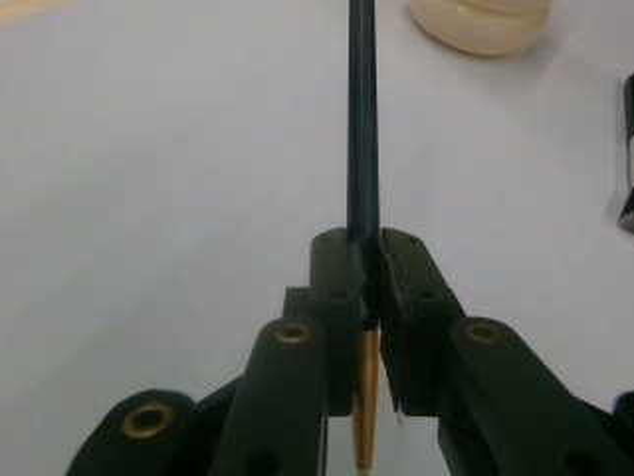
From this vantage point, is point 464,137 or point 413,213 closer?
point 413,213

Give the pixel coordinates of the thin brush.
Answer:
(361, 119)

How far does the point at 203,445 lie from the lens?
0.199 ft

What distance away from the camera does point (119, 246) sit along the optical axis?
0.185m

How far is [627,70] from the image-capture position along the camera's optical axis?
0.319m

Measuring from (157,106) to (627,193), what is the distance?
0.272m

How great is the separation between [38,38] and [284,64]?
14.2 centimetres

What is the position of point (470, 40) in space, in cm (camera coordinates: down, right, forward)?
(-13.3, 10.3, 28.6)

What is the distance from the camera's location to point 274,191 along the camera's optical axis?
212 mm

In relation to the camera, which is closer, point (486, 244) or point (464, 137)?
point (486, 244)

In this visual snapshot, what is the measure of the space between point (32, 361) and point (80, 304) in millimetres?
25

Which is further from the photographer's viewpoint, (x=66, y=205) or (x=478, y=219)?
(x=478, y=219)

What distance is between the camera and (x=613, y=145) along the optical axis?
26.9cm

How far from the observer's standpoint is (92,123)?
8.65 inches

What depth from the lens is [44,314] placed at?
16.5 centimetres

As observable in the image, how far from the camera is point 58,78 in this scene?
0.767 feet

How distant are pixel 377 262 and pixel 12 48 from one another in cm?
26.1

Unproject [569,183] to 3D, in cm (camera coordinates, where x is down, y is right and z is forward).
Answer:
(-3.1, 14.5, 24.4)
